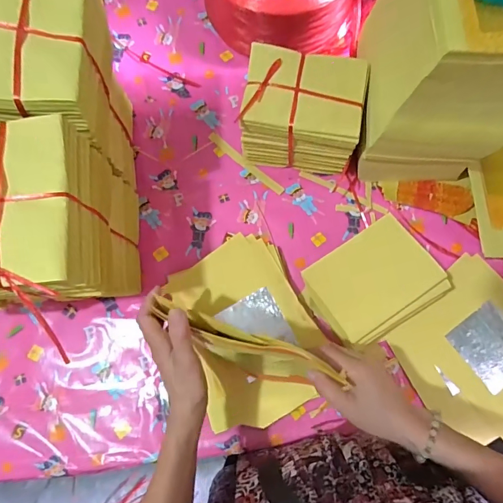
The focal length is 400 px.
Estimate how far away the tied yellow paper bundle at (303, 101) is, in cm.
61.3
